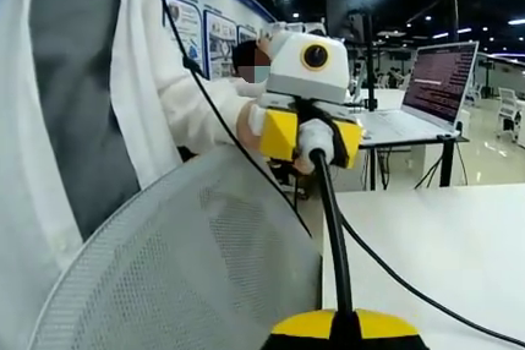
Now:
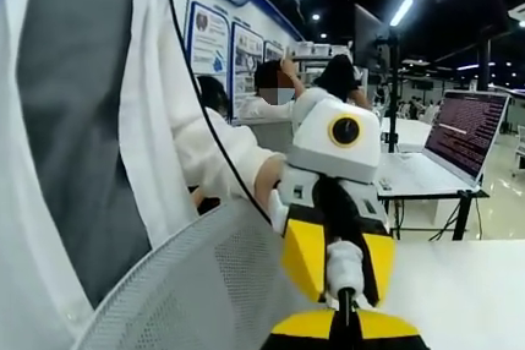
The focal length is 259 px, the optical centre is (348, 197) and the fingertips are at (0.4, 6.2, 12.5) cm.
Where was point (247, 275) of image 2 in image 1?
[233, 219]
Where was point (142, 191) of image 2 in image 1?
[132, 137]
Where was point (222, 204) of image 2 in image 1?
[206, 153]
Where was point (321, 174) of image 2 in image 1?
[296, 96]
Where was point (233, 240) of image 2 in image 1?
[217, 184]
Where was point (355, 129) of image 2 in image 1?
[324, 54]
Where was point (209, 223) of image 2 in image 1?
[194, 167]
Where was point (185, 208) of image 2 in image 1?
[171, 156]
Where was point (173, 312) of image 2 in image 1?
[159, 247]
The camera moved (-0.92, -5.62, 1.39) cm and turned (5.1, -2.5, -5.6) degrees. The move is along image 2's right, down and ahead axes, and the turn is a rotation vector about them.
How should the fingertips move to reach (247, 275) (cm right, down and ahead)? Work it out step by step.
Match in image 1: (233, 219)
Lens distortion: too large to triangulate
Depth by eye: about 27.8 cm
Right of the camera: about -11.9 cm
Down from the camera: about 9.2 cm
Offset = (right, down, depth) - fingertips = (-11.9, 9.2, 27.8) - (0.4, 6.2, 12.5) = (-12.3, 3.0, 15.3) cm
Between the fingers? no
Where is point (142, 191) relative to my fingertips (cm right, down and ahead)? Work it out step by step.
Match in image 1: (132, 137)
Lens distortion: too large to triangulate
Depth by eye: about 18.4 cm
Right of the camera: about -19.1 cm
Down from the camera: about -0.6 cm
Offset = (right, down, depth) - fingertips = (-19.1, -0.6, 18.4) - (0.4, 6.2, 12.5) = (-19.5, -6.8, 5.9) cm
Between the fingers? no
